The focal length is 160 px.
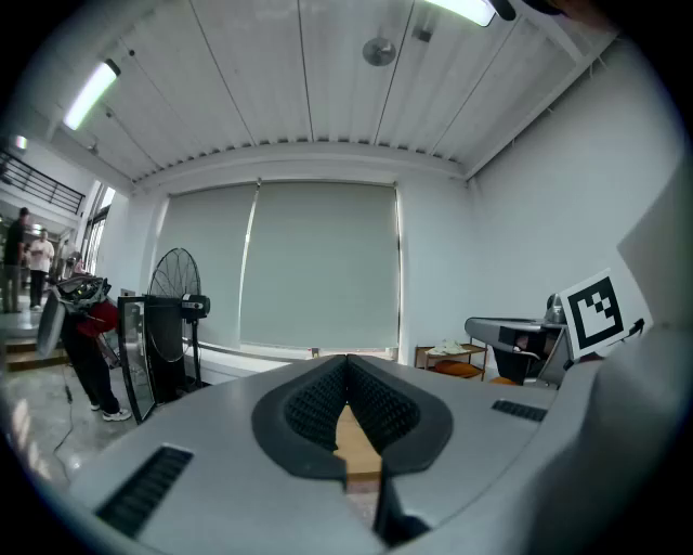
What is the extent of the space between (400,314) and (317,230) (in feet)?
4.87

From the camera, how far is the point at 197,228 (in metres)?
1.95

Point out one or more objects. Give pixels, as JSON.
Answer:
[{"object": "window blind", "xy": [318, 266]}]

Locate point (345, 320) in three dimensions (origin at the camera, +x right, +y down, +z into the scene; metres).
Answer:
(-0.015, 0.543, 1.913)

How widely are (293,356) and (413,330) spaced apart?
152.4cm

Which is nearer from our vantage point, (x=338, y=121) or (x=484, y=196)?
(x=338, y=121)

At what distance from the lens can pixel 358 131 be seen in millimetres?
1693

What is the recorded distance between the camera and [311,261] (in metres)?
1.97

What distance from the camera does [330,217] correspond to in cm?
205.9

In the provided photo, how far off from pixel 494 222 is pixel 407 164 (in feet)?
4.70

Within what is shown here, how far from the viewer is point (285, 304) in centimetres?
189.5

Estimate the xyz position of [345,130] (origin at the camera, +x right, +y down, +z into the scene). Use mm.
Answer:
(-15, -1820, 1677)

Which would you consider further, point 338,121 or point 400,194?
point 400,194

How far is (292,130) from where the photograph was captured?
64.16 inches

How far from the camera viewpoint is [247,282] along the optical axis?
189.9cm

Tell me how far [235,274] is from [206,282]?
20.36 inches

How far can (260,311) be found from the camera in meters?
1.87
